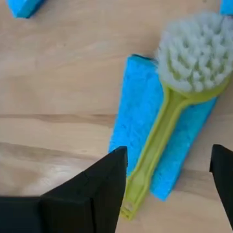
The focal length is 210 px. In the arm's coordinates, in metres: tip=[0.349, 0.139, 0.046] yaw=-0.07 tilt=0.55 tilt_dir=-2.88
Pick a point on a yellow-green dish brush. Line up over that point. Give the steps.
Yellow-green dish brush: at (162, 123)
Going straight down, the gripper lands at: (189, 125)
Gap right in the picture ≈ -0.014 m
Gap up in the picture ≈ 0.002 m
Picture right, in the arm's axes = (cos(yaw), sin(yaw)) = (cos(-0.07), sin(-0.07)) = (0.998, -0.070)
Picture up, in the arm's axes = (-sin(yaw), cos(yaw)) = (0.070, 0.998)
Move = gap right * picture right + gap up * picture up = -0.014 * (0.998, -0.070) + 0.002 * (0.070, 0.998) = (-0.014, 0.003) m
Target = tip + move = (0.349, 0.139) + (-0.014, 0.003) = (0.335, 0.142) m
Distance to move = sqrt((-0.014)^2 + 0.003^2) = 0.014 m
Already lined up (within 0.02 m)? 0.014 < 0.02, so yes
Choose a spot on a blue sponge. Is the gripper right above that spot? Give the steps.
Blue sponge: at (134, 110)
Going straight down, the gripper lands at: (189, 125)
Gap right in the picture ≈ -0.041 m
Gap up in the picture ≈ 0.000 m
Picture right, in the arm's axes = (cos(yaw), sin(yaw)) = (cos(-0.07), sin(-0.07)) = (0.998, -0.070)
Picture up, in the arm's axes = (-sin(yaw), cos(yaw)) = (0.070, 0.998)
Move = gap right * picture right + gap up * picture up = -0.041 * (0.998, -0.070) + 0.000 * (0.070, 0.998) = (-0.041, 0.003) m
Target = tip + move = (0.349, 0.139) + (-0.041, 0.003) = (0.308, 0.142) m
Distance to move = sqrt((-0.041)^2 + 0.003^2) = 0.041 m
Lined up (within 0.02 m)? 0.041 >= 0.02, so no
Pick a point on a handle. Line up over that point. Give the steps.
Handle: at (157, 143)
Going straight down, the gripper lands at: (189, 125)
Gap right in the picture ≈ -0.018 m
Gap up in the picture ≈ -0.015 m
Picture right, in the arm's axes = (cos(yaw), sin(yaw)) = (cos(-0.07), sin(-0.07)) = (0.998, -0.070)
Picture up, in the arm's axes = (-sin(yaw), cos(yaw)) = (0.070, 0.998)
Move = gap right * picture right + gap up * picture up = -0.018 * (0.998, -0.070) + (-0.015) * (0.070, 0.998) = (-0.019, -0.014) m
Target = tip + move = (0.349, 0.139) + (-0.019, -0.014) = (0.330, 0.125) m
Distance to move = sqrt((-0.019)^2 + (-0.014)^2) = 0.024 m
Already lined up (within 0.02 m)? 0.024 >= 0.02, so no
